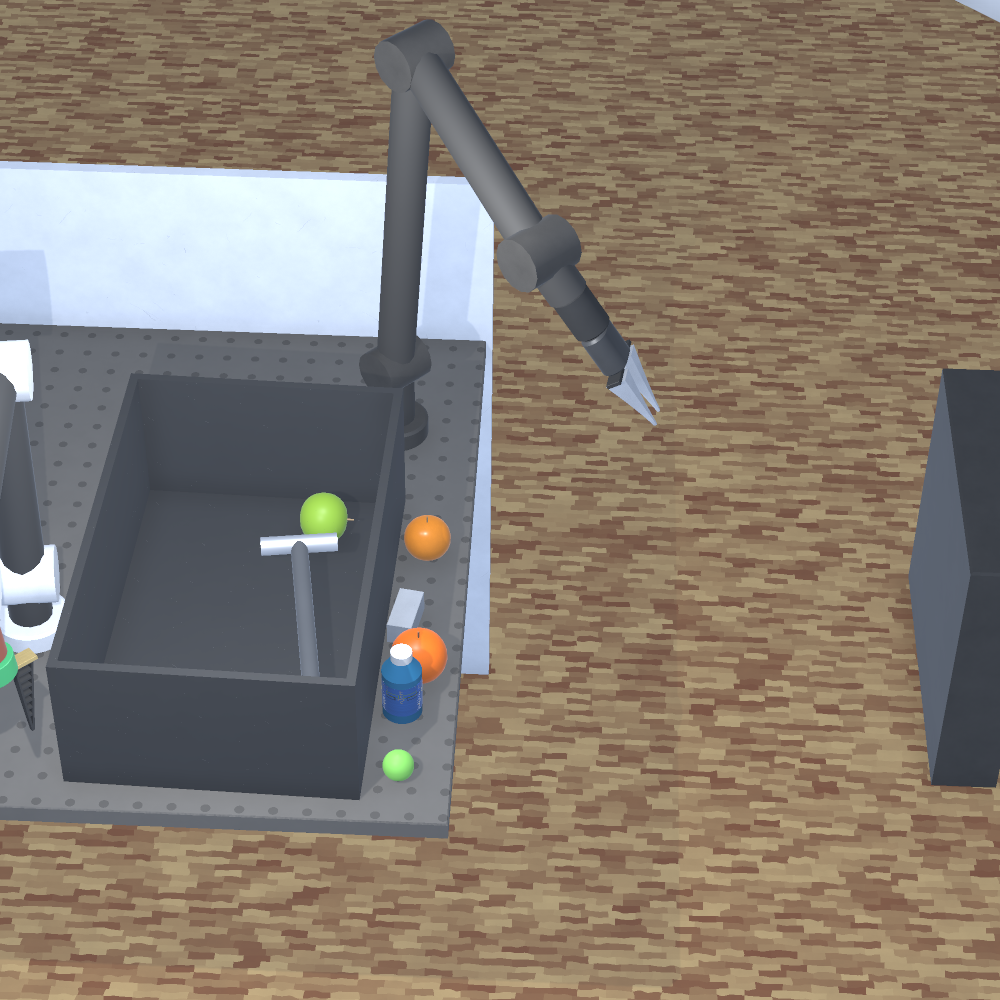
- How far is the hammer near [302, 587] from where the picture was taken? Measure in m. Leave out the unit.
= 3.55
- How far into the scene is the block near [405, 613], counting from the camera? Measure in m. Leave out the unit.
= 3.58
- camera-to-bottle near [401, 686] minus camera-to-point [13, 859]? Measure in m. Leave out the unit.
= -0.87
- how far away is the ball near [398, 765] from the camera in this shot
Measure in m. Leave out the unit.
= 3.36
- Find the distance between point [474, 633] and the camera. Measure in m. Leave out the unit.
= 4.55
